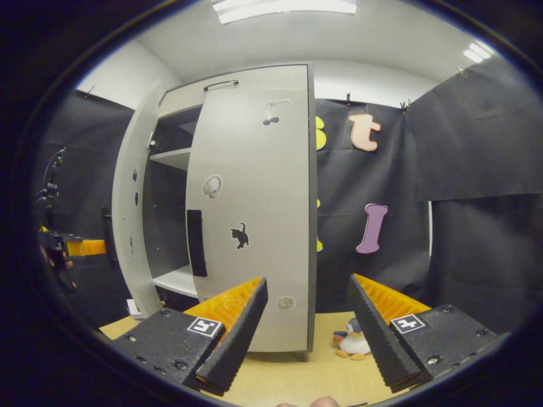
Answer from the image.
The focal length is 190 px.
Is pixel (284,154) more than 30 cm from where the picture was taken? Yes
ok so pixel (429,147) and pixel (311,196), which one is further away from the camera in this shot Pixel (429,147)
Nearer to camera: pixel (348,193), or pixel (306,275)? Pixel (306,275)
Would pixel (393,188) be more than 35 cm from the camera in this shot? Yes
Tell me the distance from the viewpoint to pixel (388,130). Give it in cm. Roughly 79.7 cm
